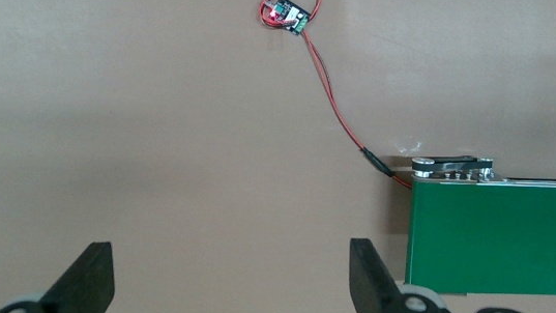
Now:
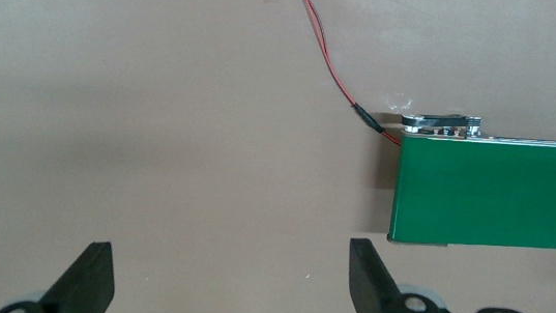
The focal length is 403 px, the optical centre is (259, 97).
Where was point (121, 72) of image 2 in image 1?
[128, 122]
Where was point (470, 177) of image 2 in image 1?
[486, 222]
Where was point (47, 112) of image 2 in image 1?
[54, 165]
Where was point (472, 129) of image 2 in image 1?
[485, 171]
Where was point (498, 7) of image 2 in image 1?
[503, 47]
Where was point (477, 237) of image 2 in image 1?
[498, 285]
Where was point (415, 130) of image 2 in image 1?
[426, 175]
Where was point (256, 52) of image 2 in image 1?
[262, 99]
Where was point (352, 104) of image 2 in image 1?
[360, 148]
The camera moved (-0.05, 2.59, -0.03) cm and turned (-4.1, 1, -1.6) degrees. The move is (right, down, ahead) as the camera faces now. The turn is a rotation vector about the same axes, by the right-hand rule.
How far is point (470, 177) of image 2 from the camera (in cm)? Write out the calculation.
Same point in image 1: (486, 222)
Lens distortion: small
Without the rotation = (486, 222) rotated by (4.1, -1, 1.6) degrees = (469, 196)
Parallax in y = 196 - 177 = 19 px
Pixels from centre = 196 - 97 = 99 px
Depth = (focal length * move down - pixels from centre * move ahead) / parallax = (403 * 2.59 - 99 * (-0.03)) / 19 = (1043.77 - (-2.97)) / 19 = 1046.74 / 19 = 55.1 cm
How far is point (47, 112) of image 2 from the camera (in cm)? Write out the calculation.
Same point in image 1: (54, 165)
Lens distortion: small
Without the rotation = (54, 165) rotated by (4.1, -1, 1.6) degrees = (46, 130)
Parallax in y = 130 - 112 = 18 px
Pixels from centre = 130 - 97 = 33 px
Depth = (focal length * move down - pixels from centre * move ahead) / parallax = (403 * 2.59 - 33 * (-0.03)) / 18 = (1043.77 - (-0.99)) / 18 = 1044.76 / 18 = 58.0 cm
